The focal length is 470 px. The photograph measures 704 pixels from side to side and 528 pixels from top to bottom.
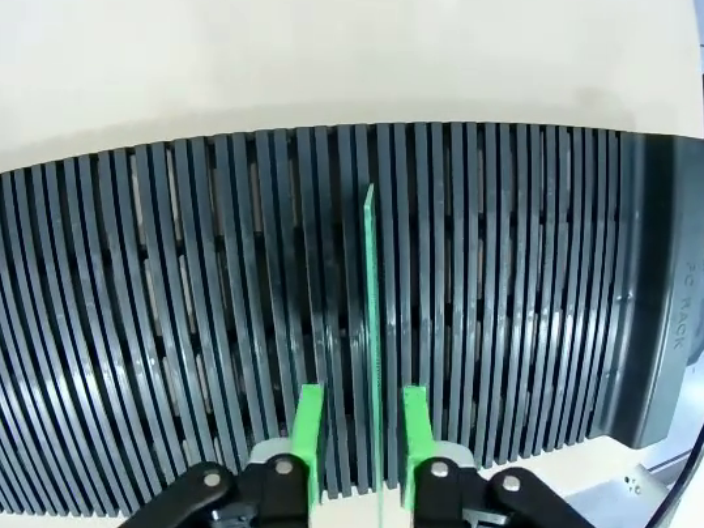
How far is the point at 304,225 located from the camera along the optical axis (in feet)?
0.603

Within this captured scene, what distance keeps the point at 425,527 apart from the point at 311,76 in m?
0.175

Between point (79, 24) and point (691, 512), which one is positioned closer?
point (79, 24)

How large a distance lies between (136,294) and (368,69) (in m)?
0.137

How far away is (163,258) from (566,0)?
9.21 inches

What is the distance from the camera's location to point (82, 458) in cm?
19.0

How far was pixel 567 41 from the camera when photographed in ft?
0.678

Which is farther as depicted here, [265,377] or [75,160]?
[265,377]

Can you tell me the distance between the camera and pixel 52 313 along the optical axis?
174 mm

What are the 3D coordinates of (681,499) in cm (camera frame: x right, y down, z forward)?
(34.8, 24.4, 35.8)

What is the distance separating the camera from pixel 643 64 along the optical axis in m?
0.217

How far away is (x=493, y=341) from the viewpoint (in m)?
0.213

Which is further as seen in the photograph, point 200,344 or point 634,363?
point 634,363

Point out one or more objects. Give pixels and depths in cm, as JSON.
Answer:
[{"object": "long black slotted rack", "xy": [135, 301], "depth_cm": 17.7}]

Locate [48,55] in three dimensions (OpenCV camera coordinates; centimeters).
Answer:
(-13.6, -9.6, 16.5)

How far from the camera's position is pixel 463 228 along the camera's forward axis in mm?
196

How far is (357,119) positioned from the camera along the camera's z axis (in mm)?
199

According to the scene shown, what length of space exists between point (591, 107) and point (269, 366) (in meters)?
0.209
